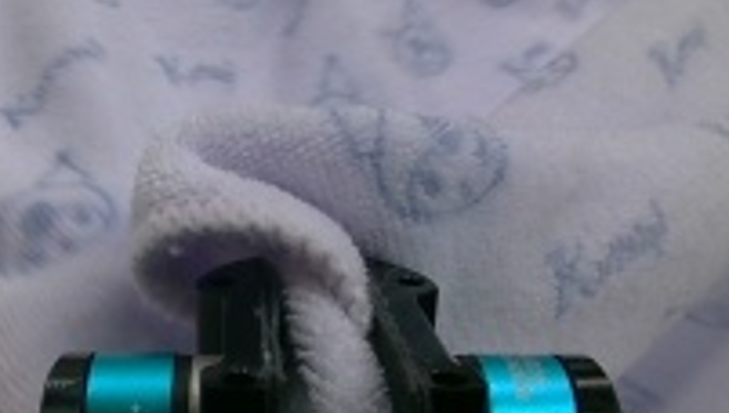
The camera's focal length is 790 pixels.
Which one is deeper in the image, the spot at pixel (632, 313) or the spot at pixel (281, 222)? spot at pixel (632, 313)
Who's closer to the camera, the spot at pixel (223, 143) or the spot at pixel (357, 374)? spot at pixel (357, 374)
Of the spot at pixel (212, 128) and the spot at pixel (233, 367), which is a longer way from the camera? spot at pixel (212, 128)
What's the camera depth reading for the spot at pixel (23, 5) (millimeters)? Number only. 165
What's the straight distance from the spot at pixel (632, 313) over to the spot at pixel (212, 128) (millimeters)? Number only. 81
What distance is there between the spot at pixel (23, 5) and the spot at pixel (357, 374) (millimeters)? Number only. 122
